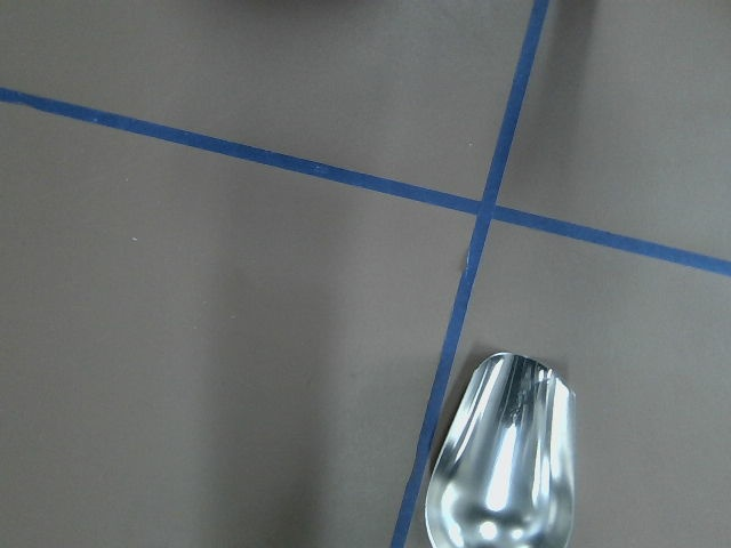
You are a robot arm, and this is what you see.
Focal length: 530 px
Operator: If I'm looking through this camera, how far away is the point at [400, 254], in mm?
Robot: 377
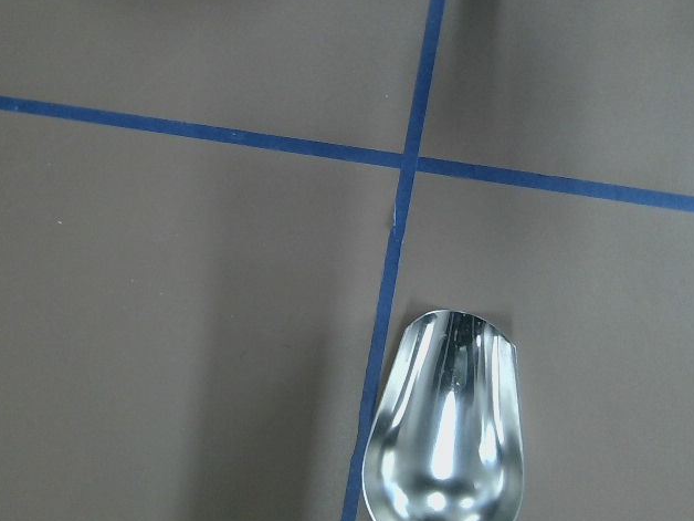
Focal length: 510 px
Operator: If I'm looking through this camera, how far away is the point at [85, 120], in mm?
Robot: 366
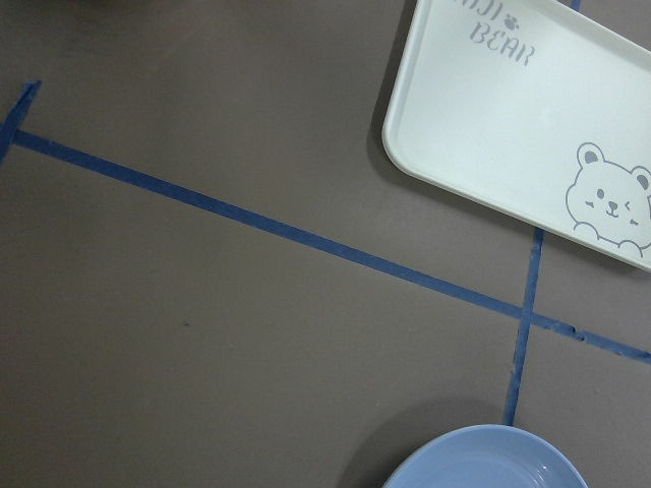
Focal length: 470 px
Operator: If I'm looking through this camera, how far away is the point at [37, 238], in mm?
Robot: 298
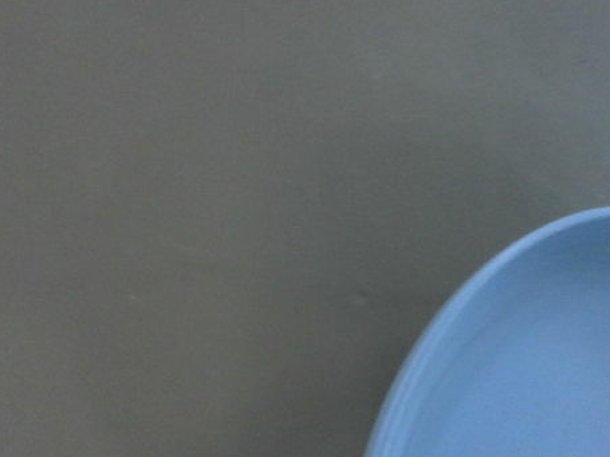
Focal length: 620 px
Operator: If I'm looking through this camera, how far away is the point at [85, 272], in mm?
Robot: 192
